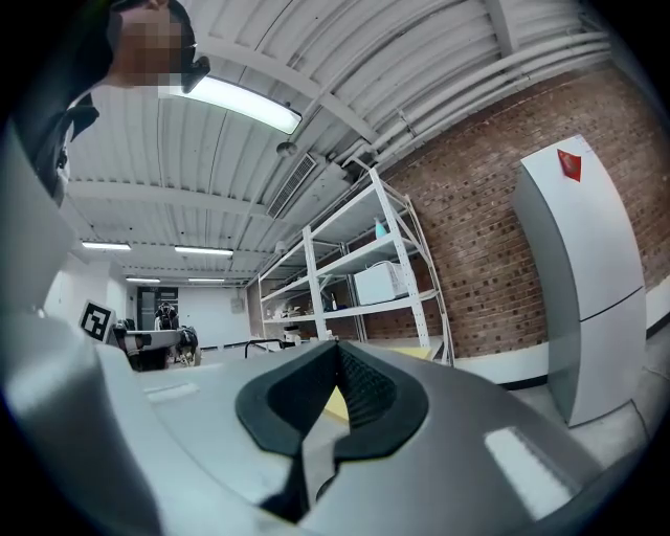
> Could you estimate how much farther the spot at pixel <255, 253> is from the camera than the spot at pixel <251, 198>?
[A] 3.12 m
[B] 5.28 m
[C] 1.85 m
C
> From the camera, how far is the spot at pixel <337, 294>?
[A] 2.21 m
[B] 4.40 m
A
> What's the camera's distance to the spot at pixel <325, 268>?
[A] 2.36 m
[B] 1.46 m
B
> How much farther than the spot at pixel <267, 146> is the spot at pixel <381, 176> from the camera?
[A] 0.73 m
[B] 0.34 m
B
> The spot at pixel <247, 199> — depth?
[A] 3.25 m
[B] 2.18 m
B
